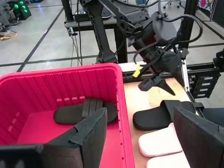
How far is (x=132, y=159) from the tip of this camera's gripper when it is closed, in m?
0.23

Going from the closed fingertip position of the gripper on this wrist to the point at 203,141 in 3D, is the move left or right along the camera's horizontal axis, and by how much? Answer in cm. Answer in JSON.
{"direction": "right", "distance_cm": 2.2}

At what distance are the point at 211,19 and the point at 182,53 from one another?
394.4 centimetres

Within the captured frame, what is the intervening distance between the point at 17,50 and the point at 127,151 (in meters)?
3.42

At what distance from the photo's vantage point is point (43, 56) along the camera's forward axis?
2823 mm

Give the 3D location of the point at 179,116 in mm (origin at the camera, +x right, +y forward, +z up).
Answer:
(42, 91, -21)

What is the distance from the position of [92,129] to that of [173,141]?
0.49 meters

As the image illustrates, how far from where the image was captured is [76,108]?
63.4 centimetres

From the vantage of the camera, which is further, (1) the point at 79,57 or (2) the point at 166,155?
(1) the point at 79,57

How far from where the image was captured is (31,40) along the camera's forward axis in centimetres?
334.2

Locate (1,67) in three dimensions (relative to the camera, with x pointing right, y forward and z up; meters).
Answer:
(-1.825, 2.676, 0.283)

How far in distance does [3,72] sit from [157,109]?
9.075 feet

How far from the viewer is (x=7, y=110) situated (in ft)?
1.88

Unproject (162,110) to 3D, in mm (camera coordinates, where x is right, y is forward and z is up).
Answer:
(200, 578, -104)

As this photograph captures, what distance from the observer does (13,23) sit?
4078mm

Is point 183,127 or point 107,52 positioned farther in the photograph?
point 107,52

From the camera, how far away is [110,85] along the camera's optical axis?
0.60 metres

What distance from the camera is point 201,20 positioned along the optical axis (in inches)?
137.96

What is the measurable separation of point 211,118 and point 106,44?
0.65 metres

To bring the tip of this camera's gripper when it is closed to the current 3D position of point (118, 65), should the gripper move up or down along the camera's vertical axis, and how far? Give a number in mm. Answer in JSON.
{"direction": "up", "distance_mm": 88}

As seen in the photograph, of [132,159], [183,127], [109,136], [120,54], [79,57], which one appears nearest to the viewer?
[183,127]

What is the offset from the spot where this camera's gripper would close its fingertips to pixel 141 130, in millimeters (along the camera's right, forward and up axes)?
(89, 446, -151)

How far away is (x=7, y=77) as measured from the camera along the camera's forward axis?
0.58 m

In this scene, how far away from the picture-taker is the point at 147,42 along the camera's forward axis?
39.8 centimetres

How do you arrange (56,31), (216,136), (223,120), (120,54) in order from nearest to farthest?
(216,136)
(223,120)
(120,54)
(56,31)

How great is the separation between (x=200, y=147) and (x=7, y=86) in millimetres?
657

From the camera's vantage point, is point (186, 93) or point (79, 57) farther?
point (79, 57)
